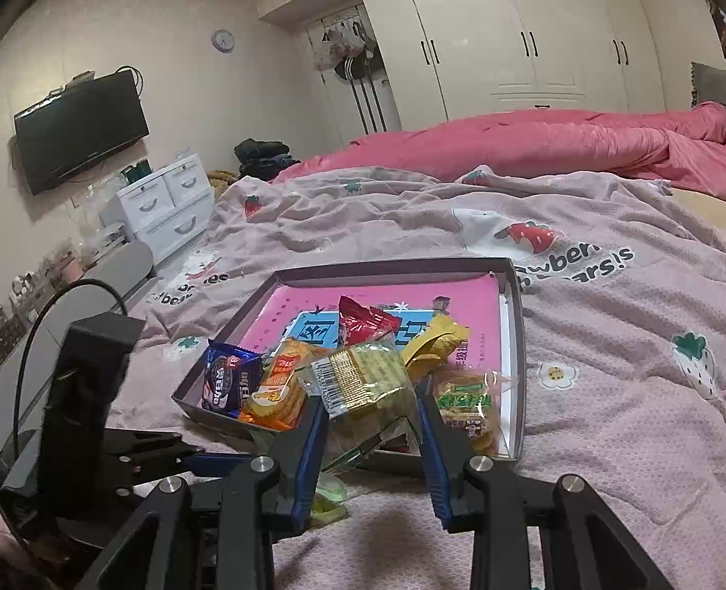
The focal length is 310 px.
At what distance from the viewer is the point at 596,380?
7.13 inches

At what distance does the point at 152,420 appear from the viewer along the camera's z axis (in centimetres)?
26.5

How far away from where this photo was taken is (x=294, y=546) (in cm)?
14.6

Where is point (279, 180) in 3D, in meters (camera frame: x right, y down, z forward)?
(-0.261, -0.361, 0.909)

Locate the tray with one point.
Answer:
[517, 355]

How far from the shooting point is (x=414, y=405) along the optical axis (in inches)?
4.27

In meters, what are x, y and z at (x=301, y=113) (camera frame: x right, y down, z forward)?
(-0.621, -1.846, 2.739)

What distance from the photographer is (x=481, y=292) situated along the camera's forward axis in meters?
0.305

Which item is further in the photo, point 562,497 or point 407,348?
point 407,348

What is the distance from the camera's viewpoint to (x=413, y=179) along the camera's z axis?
2.064 ft

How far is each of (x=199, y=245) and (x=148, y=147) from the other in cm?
130.6

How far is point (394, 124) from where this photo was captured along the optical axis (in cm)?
290.3

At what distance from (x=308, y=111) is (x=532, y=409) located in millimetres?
3389

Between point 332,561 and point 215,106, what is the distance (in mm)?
2513

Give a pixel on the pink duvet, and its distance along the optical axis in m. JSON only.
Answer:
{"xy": [555, 141], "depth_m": 0.560}

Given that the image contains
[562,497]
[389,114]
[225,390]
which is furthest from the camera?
[389,114]

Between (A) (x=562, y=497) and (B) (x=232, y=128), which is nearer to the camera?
(A) (x=562, y=497)

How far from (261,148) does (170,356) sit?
2056 millimetres

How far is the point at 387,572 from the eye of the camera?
0.402ft
